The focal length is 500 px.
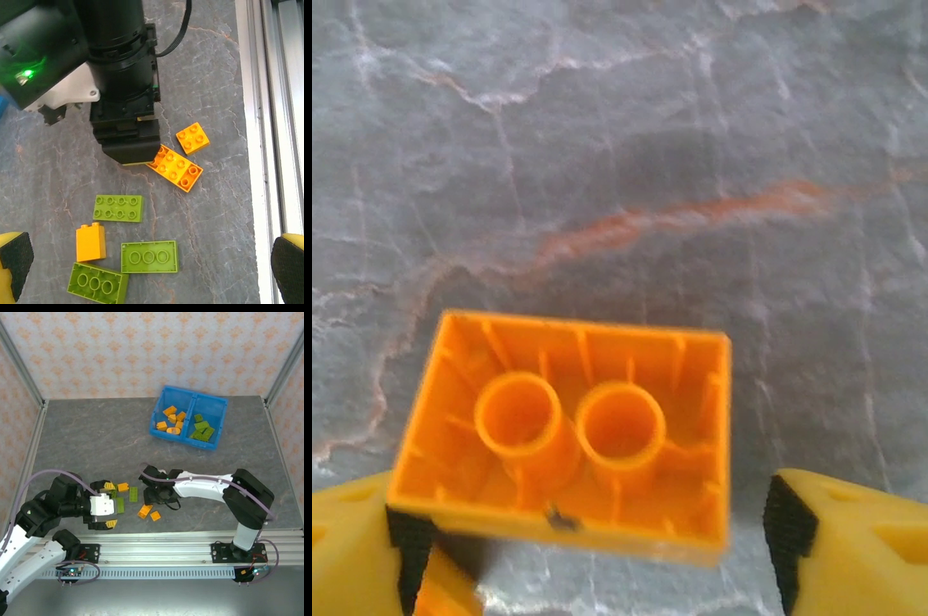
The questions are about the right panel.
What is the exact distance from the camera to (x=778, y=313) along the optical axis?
95 millimetres

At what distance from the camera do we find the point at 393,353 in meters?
0.105

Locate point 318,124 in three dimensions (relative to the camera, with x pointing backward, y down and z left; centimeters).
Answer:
(-9.6, -3.7, 6.0)

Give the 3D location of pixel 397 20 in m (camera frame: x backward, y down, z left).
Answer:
(-0.090, -0.053, 0.041)

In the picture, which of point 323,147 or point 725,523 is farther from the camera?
point 323,147

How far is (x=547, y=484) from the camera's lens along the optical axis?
0.238 feet

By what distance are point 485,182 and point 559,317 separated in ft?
0.097

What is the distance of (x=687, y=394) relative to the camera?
3.19 inches

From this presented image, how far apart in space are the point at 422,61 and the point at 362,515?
0.079m

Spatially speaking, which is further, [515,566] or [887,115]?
[515,566]

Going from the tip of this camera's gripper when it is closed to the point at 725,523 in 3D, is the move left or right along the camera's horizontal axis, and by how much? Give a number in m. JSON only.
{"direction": "right", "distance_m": 0.018}

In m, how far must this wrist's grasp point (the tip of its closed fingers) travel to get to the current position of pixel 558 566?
0.031

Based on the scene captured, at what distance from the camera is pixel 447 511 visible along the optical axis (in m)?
0.069

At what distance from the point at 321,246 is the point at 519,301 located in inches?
1.72

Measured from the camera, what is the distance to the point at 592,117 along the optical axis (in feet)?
0.297

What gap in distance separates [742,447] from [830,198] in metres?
0.050

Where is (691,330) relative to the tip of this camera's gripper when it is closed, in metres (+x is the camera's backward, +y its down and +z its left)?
(-0.003, -0.030, -0.018)

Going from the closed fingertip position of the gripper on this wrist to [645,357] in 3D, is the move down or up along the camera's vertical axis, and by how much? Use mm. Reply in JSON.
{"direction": "up", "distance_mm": 27}

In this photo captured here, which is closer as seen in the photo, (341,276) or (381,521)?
(381,521)

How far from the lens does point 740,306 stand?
9.5cm

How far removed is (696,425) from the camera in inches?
3.08

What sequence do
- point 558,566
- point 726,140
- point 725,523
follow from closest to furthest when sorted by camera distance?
point 725,523
point 726,140
point 558,566

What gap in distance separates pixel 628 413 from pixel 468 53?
0.071 meters

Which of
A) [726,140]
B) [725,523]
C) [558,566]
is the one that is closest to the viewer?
[725,523]

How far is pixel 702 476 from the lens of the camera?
0.073m

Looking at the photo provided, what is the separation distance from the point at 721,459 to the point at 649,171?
0.169ft

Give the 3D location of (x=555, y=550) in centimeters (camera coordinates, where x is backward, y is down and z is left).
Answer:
(-11.1, 5.4, 1.4)
